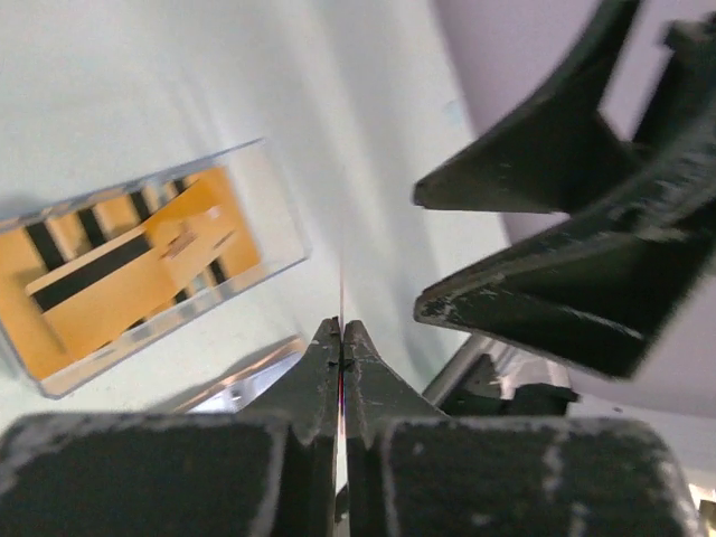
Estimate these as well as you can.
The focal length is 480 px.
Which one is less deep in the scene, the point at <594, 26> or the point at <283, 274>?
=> point at <594, 26>
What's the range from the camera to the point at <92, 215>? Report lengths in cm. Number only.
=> 31.1
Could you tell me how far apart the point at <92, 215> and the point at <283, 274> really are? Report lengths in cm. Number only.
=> 16.3
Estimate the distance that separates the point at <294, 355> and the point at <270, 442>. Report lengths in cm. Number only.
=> 39.8
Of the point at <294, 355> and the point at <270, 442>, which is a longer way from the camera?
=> point at <294, 355>
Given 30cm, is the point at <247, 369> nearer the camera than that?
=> no
